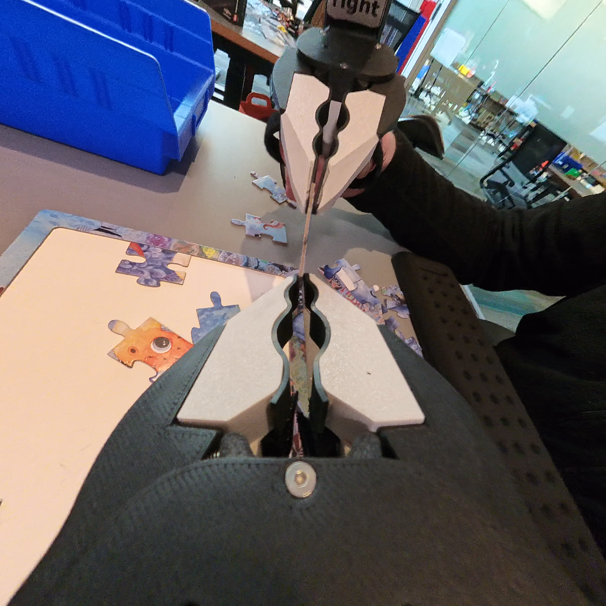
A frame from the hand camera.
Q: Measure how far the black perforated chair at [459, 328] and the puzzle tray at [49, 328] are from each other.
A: 36.2 centimetres
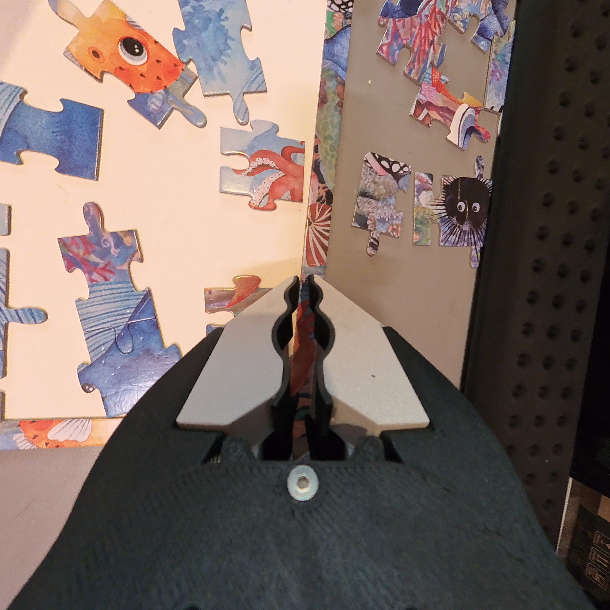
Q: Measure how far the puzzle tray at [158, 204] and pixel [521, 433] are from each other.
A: 27.3 centimetres
